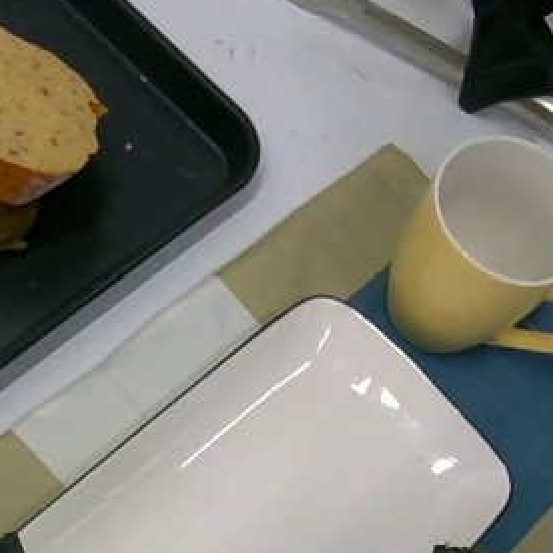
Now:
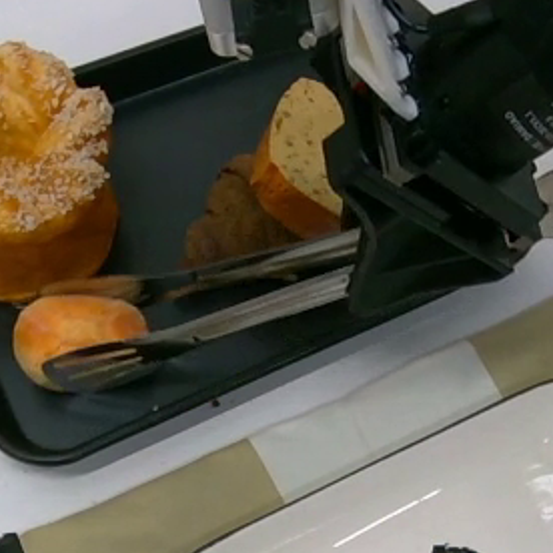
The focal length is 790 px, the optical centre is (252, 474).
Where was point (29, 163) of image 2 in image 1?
out of view
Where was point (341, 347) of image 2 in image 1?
[90, 309]
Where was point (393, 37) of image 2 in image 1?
out of view
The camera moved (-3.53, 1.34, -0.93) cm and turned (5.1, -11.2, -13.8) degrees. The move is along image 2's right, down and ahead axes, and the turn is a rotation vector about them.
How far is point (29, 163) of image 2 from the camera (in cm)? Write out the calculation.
Same point in image 1: out of view, so can't triangulate
Estimated depth ≈ 40.2 cm
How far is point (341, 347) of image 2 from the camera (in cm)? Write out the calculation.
Same point in image 1: (90, 309)
Lens distortion: small
Without the rotation = (90, 309) rotated by (-5.1, 11.2, 13.8) degrees = (281, 368)
Disparity in x = 281 - 341 = -60 px
Pixels from centre = 281 - 252 = 29 px
Depth = (focal length · move right - pixels from centre · move ahead) / disparity = (790 · (-3.53) - 29 · (-0.93)) / (-60) = (-2788.7 - (-26.97)) / (-60) = -2761.73 / (-60) = 46.0 cm
